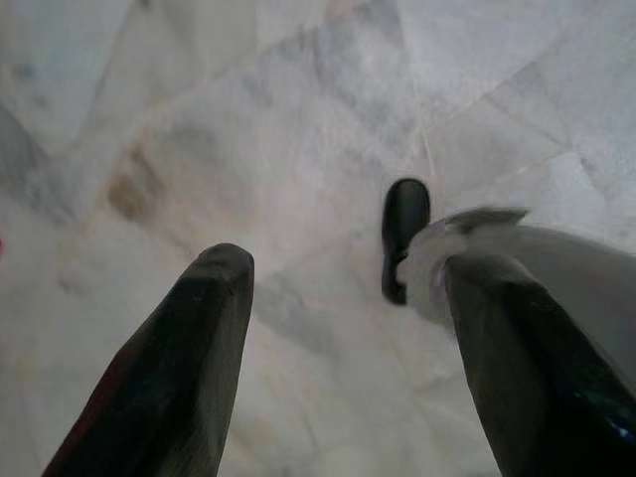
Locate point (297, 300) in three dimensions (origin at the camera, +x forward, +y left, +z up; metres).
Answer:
(0.640, 0.038, -0.099)

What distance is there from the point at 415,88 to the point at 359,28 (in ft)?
0.39

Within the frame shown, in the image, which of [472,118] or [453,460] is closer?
[472,118]

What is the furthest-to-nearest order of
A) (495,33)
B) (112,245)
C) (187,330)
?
(112,245)
(495,33)
(187,330)

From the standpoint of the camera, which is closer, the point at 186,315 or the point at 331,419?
the point at 186,315

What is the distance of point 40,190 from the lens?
0.64m

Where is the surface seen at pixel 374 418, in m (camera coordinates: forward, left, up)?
(0.661, -0.087, -0.297)

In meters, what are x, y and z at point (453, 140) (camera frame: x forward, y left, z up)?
(0.592, -0.195, 0.144)

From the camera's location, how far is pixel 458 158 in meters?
0.59

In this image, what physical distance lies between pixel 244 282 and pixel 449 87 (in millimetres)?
580

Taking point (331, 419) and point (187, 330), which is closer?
point (187, 330)

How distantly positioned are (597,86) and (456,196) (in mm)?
246

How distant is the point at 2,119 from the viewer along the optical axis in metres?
0.64

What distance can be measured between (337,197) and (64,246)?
0.45m

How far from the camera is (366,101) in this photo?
1.941ft

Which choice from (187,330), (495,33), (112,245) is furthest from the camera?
(112,245)

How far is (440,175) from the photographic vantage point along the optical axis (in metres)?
0.60

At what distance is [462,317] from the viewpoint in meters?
0.09

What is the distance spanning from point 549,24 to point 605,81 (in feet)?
0.38

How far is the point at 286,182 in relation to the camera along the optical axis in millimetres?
614

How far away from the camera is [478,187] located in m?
0.60

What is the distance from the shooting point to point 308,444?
67.3cm

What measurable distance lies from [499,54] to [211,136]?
1.438 feet
